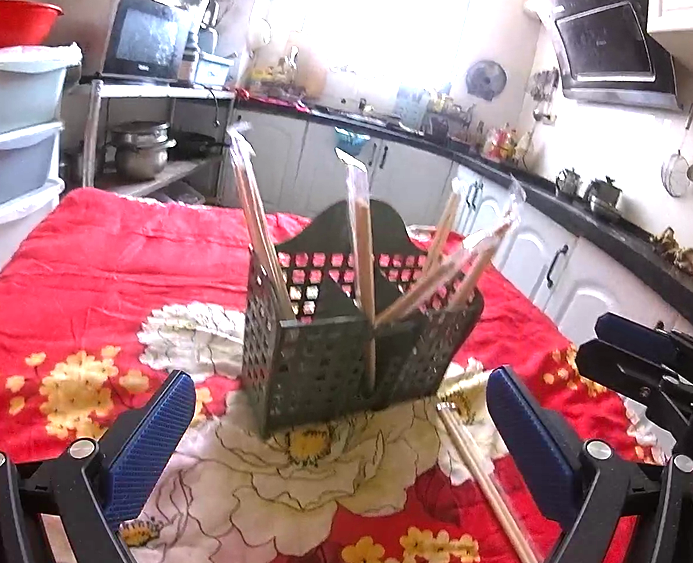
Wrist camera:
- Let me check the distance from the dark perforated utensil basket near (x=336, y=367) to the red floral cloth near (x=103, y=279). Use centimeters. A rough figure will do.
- around 29 centimeters
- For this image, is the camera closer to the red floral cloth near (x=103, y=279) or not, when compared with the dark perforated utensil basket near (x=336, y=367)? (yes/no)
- no
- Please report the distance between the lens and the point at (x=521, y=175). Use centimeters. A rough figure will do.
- around 135 centimeters
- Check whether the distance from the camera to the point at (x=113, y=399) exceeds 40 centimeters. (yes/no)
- no
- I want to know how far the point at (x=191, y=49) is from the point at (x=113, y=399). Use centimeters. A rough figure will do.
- around 137 centimeters
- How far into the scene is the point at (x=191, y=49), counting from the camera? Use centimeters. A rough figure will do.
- around 108 centimeters
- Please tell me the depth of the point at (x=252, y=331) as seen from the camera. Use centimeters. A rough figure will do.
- around 25 centimeters
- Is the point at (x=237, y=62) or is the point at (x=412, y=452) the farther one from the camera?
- the point at (x=237, y=62)
